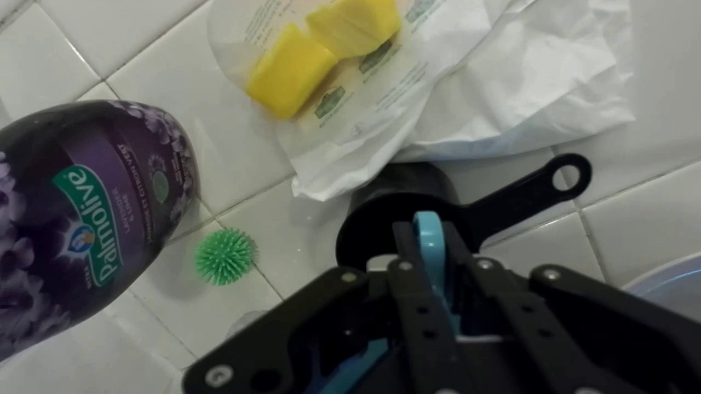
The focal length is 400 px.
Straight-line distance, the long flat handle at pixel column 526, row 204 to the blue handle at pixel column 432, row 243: 7.6 cm.
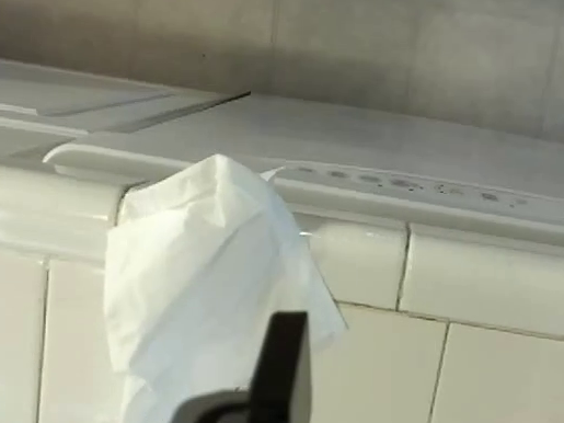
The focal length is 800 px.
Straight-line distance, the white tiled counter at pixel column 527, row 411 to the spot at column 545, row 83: 94.3 cm.
